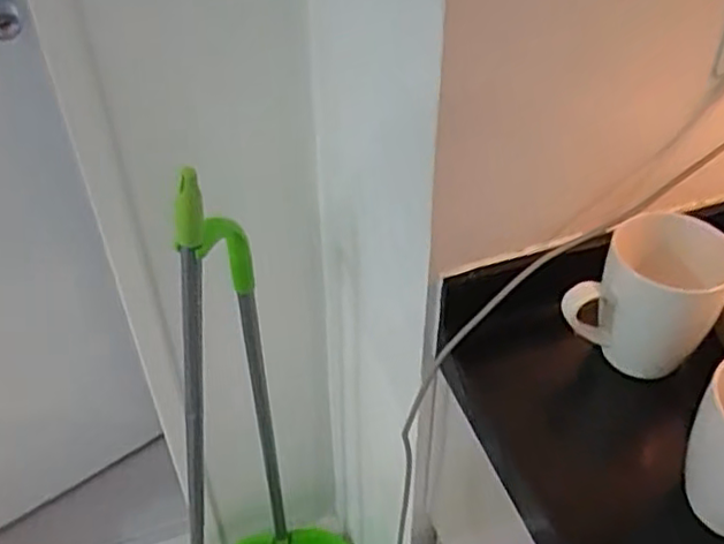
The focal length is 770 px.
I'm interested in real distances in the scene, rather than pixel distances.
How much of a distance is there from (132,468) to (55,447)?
5.94 inches

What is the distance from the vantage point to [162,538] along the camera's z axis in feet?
4.496

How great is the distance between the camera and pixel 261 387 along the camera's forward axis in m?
1.044

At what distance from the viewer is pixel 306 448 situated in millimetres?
1306

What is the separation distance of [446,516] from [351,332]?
342mm

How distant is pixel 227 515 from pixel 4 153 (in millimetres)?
637

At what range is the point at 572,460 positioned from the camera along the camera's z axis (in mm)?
659

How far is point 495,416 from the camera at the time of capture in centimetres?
67.8

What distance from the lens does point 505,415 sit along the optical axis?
0.673m

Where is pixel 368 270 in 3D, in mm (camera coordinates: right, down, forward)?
(9, -2, 1001)

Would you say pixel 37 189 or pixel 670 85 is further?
pixel 37 189

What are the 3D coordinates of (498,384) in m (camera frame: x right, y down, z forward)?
(0.119, 0.098, 0.670)

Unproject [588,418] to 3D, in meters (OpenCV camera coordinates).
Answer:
(0.192, 0.124, 0.651)

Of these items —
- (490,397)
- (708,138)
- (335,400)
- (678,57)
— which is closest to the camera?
(678,57)

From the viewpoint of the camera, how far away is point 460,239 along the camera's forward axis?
597 millimetres

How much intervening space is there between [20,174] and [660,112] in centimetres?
84.0

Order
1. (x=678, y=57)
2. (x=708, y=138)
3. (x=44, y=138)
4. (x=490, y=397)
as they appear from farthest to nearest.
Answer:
(x=44, y=138) → (x=490, y=397) → (x=708, y=138) → (x=678, y=57)

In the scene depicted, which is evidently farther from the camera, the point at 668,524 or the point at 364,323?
the point at 364,323

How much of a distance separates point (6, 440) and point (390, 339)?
2.647 ft

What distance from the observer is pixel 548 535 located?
659 millimetres

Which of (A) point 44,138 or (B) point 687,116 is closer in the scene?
(B) point 687,116

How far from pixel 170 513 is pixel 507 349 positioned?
0.943 m

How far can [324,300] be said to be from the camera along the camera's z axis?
3.533 feet
